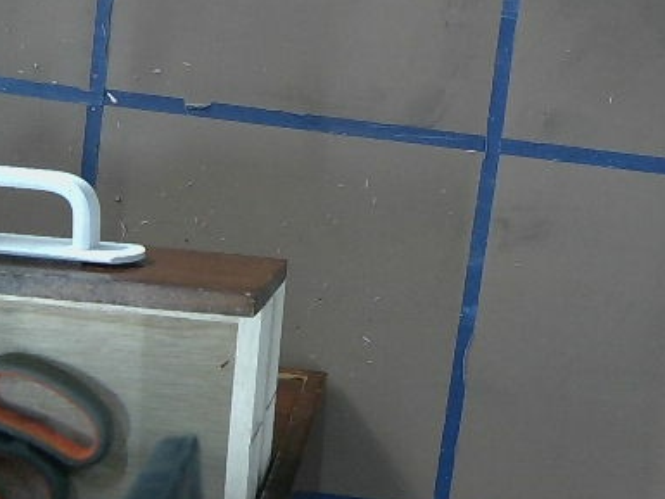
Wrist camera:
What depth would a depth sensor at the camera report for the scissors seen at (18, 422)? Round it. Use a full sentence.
In camera coordinates, the scissors seen at (18, 422) has a depth of 12 in.

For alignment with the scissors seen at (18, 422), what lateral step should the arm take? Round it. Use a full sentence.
For the fingers to line up with the scissors seen at (18, 422), the hand should shift 6 in to the left.

